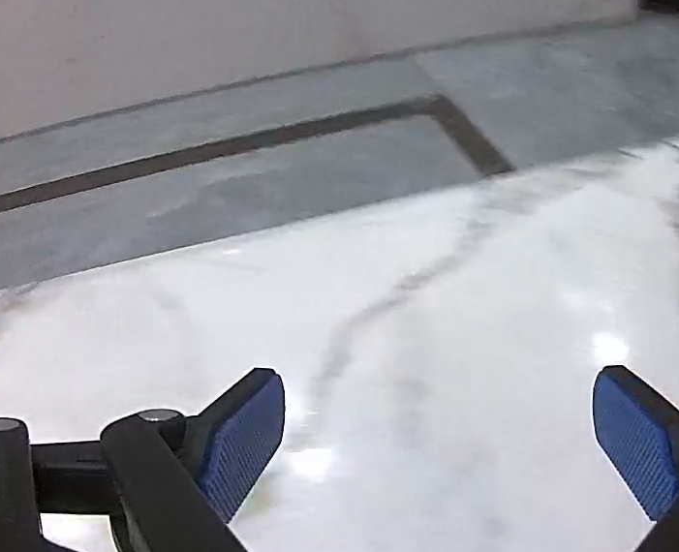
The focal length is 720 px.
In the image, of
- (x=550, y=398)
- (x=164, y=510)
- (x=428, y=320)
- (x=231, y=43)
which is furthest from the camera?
(x=231, y=43)

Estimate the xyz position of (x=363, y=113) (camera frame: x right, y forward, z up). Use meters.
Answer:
(0.043, 1.335, 0.303)

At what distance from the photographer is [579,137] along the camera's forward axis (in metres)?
1.255

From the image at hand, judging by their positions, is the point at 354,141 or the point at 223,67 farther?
the point at 223,67

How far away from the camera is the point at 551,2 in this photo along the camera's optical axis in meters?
1.524

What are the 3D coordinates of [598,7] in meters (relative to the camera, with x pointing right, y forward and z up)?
(0.610, 1.572, 0.643)

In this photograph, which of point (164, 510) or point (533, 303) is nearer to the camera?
point (164, 510)

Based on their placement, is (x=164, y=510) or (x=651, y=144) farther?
(x=651, y=144)

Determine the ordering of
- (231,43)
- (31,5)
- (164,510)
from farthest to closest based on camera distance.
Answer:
(231,43), (31,5), (164,510)

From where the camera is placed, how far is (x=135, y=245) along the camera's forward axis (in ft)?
3.611

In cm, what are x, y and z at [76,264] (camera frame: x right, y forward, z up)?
(-40.9, 107.1, 1.1)

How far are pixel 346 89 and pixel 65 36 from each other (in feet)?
1.857

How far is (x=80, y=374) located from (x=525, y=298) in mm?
261

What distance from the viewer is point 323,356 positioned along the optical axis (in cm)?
39.4

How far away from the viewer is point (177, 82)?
1.391 meters

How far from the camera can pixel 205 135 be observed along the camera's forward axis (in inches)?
51.58

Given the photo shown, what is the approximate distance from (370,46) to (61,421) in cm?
125.7

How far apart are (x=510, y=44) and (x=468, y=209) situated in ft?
3.921

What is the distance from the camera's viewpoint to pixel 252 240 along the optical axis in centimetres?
46.8

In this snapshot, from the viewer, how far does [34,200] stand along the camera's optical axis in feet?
3.921

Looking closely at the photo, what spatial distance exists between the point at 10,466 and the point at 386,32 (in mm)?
1482

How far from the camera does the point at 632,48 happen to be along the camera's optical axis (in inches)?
59.40
